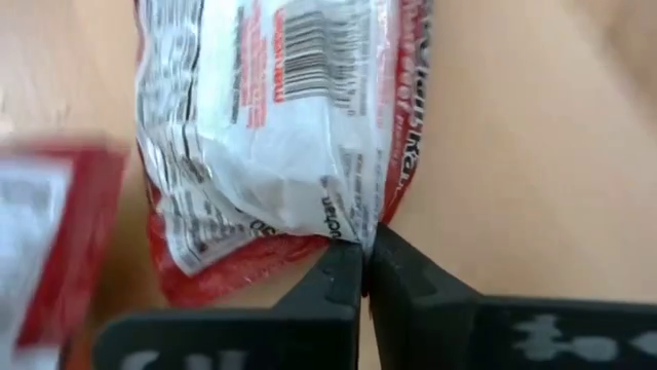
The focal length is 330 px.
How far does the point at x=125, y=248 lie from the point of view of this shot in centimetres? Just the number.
14.0
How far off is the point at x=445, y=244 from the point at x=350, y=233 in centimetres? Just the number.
5.4
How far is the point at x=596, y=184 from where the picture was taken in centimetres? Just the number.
12.2
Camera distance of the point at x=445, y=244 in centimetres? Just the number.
12.6
